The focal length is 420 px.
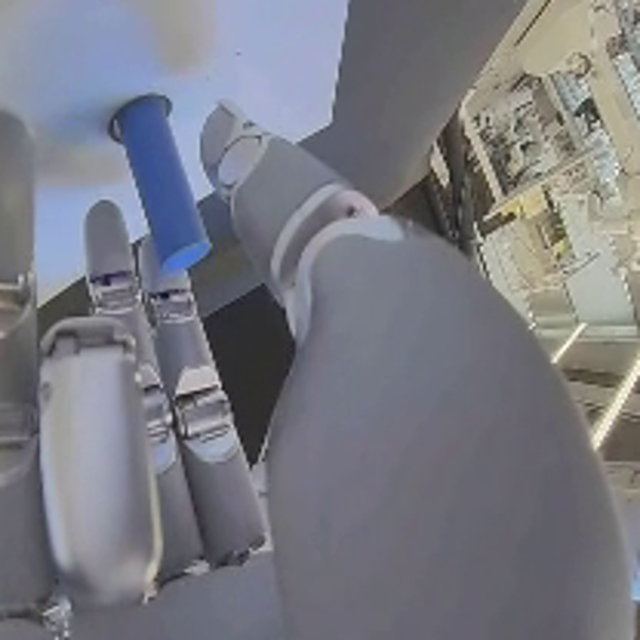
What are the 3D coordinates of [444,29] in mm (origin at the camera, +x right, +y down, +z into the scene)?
(70, -126, 202)

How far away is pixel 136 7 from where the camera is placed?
3.36 inches

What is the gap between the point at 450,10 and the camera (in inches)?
7.30

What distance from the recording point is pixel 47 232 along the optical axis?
0.476ft

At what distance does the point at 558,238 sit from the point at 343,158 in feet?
11.82

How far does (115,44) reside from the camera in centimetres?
9.1

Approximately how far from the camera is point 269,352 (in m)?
0.65

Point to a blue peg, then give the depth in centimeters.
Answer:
(161, 183), 11.2 centimeters

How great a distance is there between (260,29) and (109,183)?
0.245 ft

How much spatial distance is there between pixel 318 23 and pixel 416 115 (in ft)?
0.64

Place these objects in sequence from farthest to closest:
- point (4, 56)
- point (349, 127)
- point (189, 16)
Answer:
point (349, 127)
point (189, 16)
point (4, 56)

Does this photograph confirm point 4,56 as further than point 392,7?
No

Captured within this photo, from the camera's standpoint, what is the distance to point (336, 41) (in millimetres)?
157

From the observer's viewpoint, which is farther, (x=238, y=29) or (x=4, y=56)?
(x=238, y=29)

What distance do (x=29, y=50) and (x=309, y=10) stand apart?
3.62 inches

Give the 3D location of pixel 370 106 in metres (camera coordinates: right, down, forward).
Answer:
(0.032, -0.105, 0.243)

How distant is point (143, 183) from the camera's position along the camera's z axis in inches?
4.38

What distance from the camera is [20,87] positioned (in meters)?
0.08
